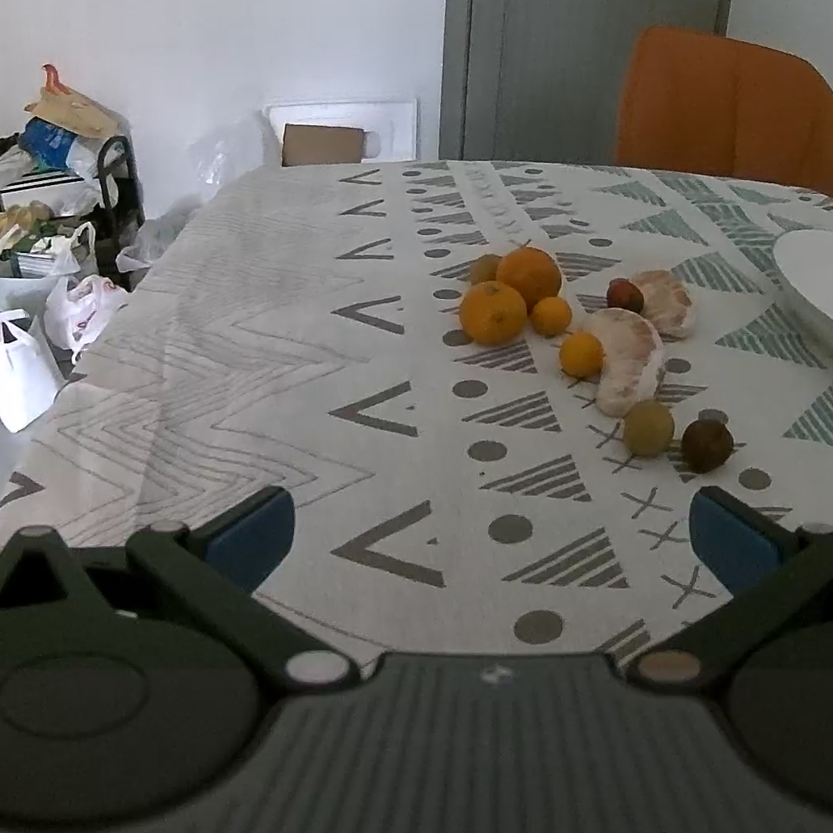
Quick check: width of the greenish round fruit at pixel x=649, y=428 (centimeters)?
2.6 cm
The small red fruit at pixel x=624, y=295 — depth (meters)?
0.378 m
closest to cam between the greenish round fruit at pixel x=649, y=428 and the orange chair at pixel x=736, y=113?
The greenish round fruit
